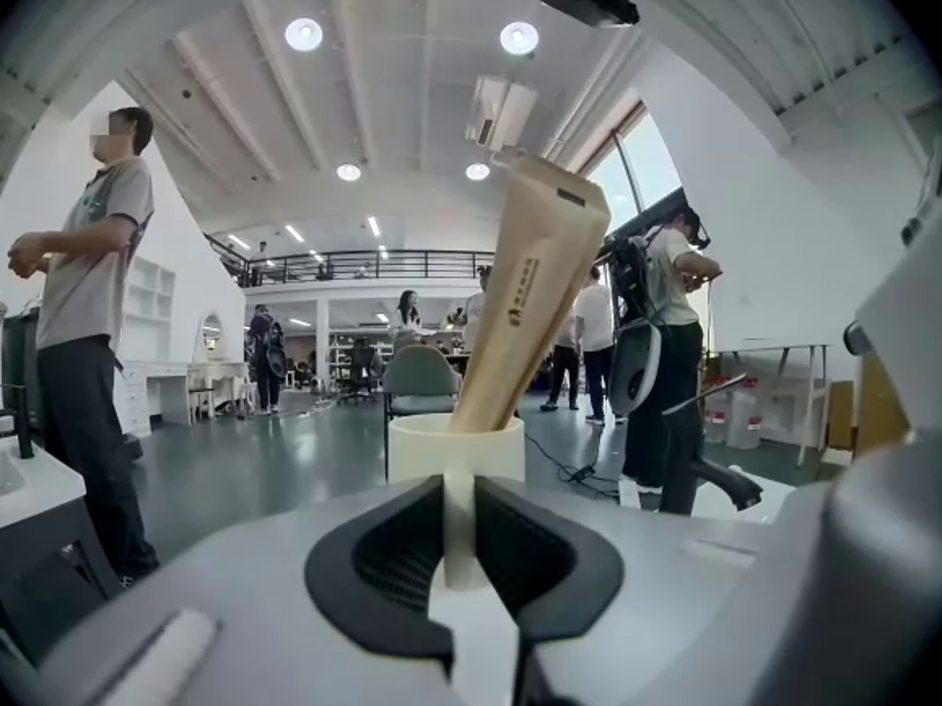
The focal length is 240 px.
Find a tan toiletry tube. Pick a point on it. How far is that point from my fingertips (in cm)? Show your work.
Where the fingertips would meet: at (476, 472), depth ≈ 11.0 cm
Tan toiletry tube: at (555, 213), depth ≈ 8.9 cm
Forward = object depth − fingertip depth = 8.9 − 11.0 = -2.1 cm
Right of the fingertips ≈ 3.2 cm
Down from the fingertips ≈ -11.4 cm
Straight-line distance = √(forward² + right² + down²) = √((-2.1)² + 3.2² + (-11.4)²) = 12.0 cm
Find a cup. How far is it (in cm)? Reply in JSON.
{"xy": [422, 444], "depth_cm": 11.1}
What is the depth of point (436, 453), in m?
0.111
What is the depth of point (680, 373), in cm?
90.3
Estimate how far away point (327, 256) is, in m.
5.766
